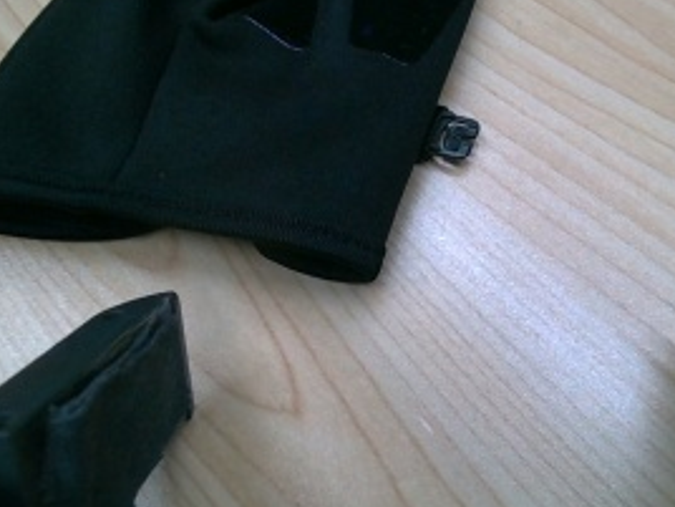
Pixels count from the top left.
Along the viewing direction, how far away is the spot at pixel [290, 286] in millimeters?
109 mm
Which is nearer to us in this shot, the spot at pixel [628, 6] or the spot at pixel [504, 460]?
the spot at pixel [504, 460]
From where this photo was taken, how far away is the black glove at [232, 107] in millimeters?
122 mm
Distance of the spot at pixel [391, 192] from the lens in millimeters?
112 mm
